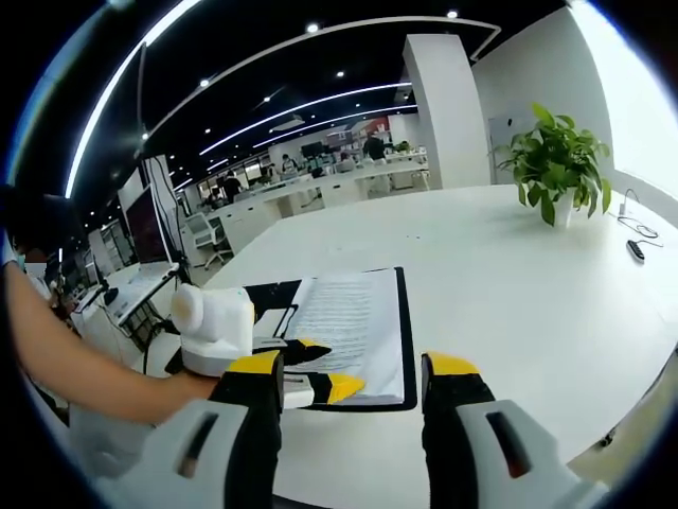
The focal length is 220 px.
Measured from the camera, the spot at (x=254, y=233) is 105.5 in away.
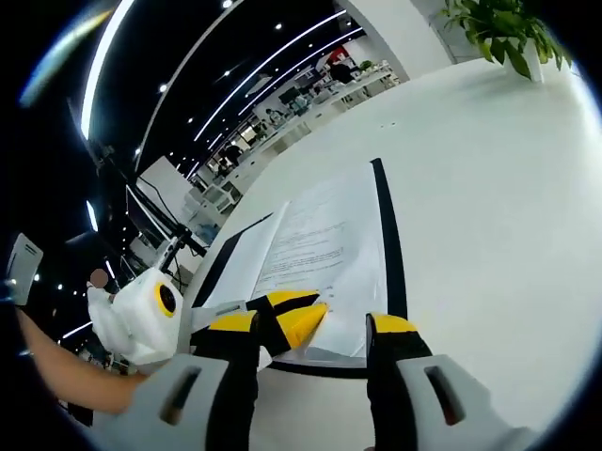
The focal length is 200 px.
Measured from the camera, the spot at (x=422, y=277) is 5.5 in away.
